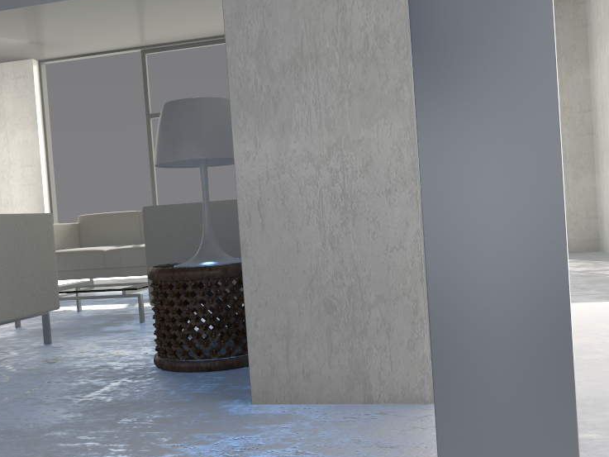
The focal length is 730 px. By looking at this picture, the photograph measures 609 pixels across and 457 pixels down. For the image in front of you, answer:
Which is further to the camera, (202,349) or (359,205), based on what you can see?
(202,349)

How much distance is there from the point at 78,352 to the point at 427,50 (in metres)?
2.77

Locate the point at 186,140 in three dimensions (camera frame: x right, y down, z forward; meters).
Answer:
(-0.40, -0.30, 2.48)

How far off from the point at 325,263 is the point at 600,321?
152 centimetres

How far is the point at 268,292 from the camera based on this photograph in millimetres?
1932

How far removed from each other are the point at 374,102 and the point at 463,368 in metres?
1.37

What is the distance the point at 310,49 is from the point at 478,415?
4.84 feet

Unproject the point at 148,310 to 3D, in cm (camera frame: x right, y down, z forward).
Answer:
(-95, 50, 445)

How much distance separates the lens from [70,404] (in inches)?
82.9

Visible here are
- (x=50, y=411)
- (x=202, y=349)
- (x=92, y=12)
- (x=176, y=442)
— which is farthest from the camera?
(x=92, y=12)

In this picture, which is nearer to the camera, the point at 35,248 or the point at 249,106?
the point at 249,106

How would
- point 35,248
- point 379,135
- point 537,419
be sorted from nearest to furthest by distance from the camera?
point 537,419 → point 379,135 → point 35,248

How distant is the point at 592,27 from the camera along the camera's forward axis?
258 inches

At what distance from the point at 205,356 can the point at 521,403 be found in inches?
78.4

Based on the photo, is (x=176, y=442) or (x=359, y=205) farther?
(x=359, y=205)

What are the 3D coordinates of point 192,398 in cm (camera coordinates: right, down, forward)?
(-32, 48, 207)

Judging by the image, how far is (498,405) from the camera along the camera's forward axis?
540 mm

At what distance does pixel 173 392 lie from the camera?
7.09 feet

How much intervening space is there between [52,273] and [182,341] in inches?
43.6

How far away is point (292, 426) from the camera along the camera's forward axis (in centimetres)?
172

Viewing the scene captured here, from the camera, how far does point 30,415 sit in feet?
6.59

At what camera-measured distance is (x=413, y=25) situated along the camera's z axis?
0.55 meters

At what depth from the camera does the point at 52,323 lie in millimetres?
4117
